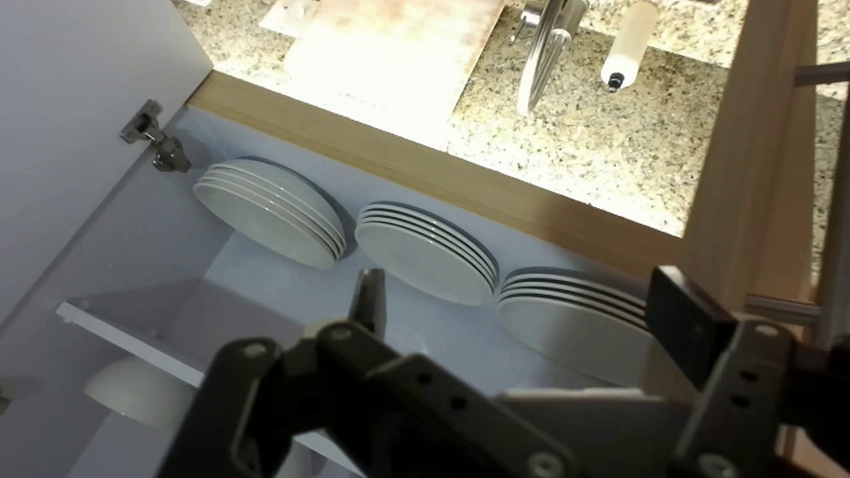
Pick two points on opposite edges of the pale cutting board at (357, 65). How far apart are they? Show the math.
Real size ≈ 38.6 cm
Edges: (284, 65), (473, 65)
Apparent size = 473 - 284 = 189 px
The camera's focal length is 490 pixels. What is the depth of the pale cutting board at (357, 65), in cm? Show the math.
Depth = focal length × real size / apparent size = 490 × 38.6 / 189 = 100.1 cm
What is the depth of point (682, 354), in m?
0.139
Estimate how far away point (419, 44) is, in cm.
98.7
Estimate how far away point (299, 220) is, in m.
0.661
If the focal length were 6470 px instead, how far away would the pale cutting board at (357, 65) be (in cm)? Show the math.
Depth = focal length × real size / apparent size = 6470 × 38.6 / 189 = 1321.4 cm
